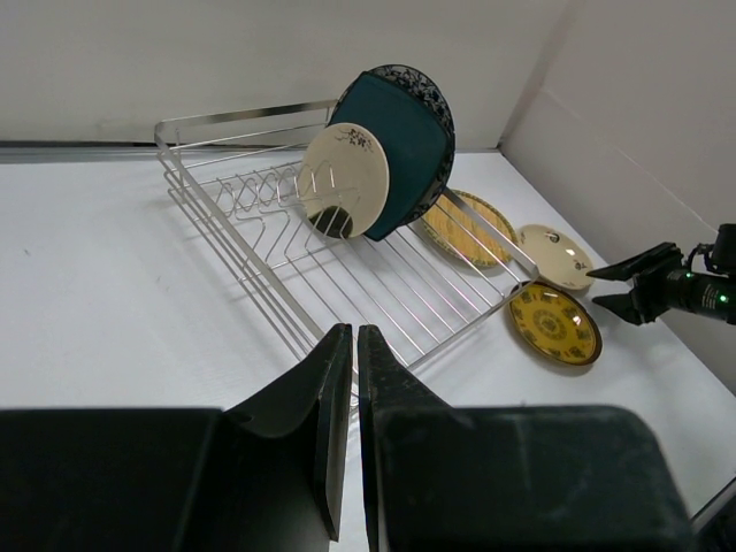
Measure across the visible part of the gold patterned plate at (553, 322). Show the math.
Real span ≈ 13.7 cm
Edges: (522, 292), (592, 361)
Span in the image = √((592 − 522)² + (361 − 292)²) = 98 px
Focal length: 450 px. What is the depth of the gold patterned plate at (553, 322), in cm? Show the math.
Distance from the camera = focal length × real span / span in the image = 450 × 13.7 / 98 = 62.9 cm
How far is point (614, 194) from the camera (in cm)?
84.3
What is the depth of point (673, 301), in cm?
61.1
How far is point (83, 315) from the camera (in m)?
0.44
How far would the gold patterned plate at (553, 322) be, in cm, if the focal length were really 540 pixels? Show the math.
Distance from the camera = focal length × real span / span in the image = 540 × 13.7 / 98 = 75.5 cm
